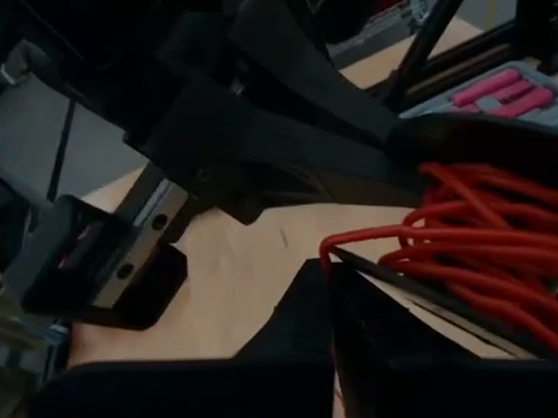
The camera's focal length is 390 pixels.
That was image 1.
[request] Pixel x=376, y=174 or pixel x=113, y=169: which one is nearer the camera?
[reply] Pixel x=376, y=174 is closer to the camera.
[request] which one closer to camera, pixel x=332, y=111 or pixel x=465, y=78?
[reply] Pixel x=332, y=111 is the nearer one.
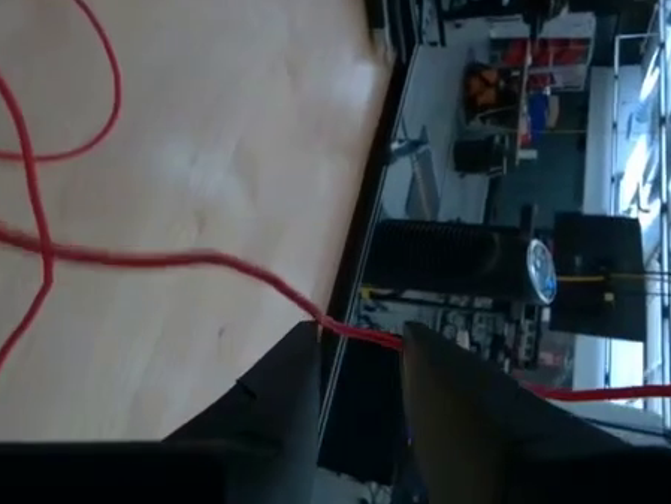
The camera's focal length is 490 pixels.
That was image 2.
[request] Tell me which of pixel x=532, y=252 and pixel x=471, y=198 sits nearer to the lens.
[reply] Pixel x=532, y=252, by the look of it.
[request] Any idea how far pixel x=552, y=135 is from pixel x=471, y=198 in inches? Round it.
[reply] Around 43 inches, point to point.
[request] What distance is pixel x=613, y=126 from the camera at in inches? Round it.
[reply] It's about 202 inches away.
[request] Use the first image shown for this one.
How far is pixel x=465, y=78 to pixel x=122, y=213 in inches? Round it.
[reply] About 21 inches, straight-line.
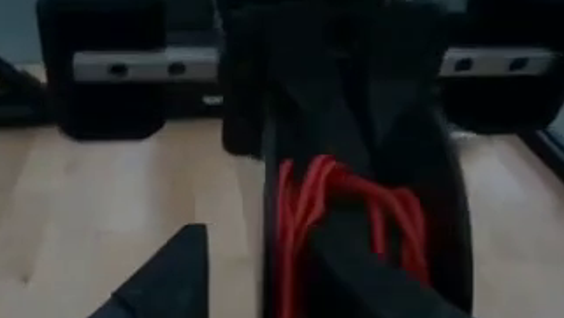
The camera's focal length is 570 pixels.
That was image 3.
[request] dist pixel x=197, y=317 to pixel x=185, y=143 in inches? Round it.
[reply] Around 21 inches, point to point.
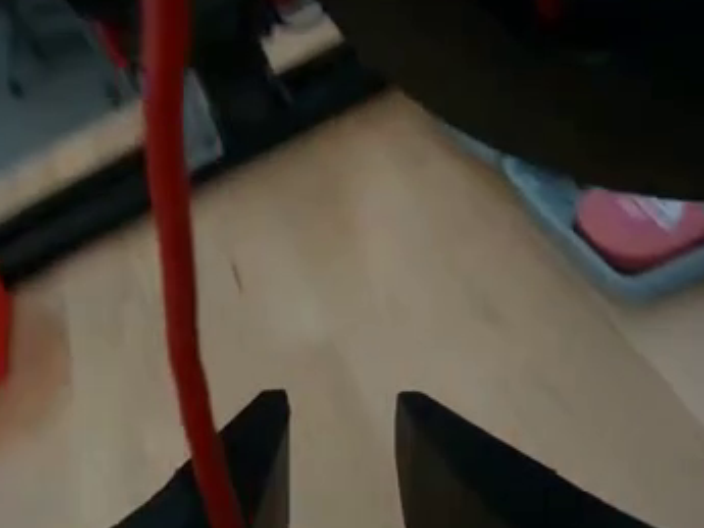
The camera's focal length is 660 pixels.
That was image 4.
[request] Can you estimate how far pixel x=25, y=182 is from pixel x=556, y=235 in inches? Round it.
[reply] Close to 20 inches.
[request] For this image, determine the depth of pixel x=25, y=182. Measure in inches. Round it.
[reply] Around 24 inches.
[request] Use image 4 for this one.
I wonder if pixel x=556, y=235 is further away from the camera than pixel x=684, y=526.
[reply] Yes.
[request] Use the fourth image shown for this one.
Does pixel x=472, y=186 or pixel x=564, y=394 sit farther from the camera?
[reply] It would be pixel x=472, y=186.
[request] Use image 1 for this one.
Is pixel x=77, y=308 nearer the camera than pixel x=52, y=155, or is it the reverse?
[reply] Pretty sure it's pixel x=77, y=308.
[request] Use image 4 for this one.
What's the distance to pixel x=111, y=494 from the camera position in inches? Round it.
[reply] 14 inches, roughly.
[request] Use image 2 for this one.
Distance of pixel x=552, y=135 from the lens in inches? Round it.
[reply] It's roughly 212 inches from the lens.
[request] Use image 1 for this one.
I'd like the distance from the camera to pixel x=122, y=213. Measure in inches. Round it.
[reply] 5 inches from the camera.
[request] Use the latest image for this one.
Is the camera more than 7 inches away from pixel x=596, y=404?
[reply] Yes.
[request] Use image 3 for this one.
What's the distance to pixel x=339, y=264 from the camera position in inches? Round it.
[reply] That's 3 inches.
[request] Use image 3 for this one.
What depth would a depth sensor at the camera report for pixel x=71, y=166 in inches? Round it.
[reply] 22 inches or so.
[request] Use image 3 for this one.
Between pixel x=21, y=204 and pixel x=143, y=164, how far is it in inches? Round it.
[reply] Somewhere around 5 inches.
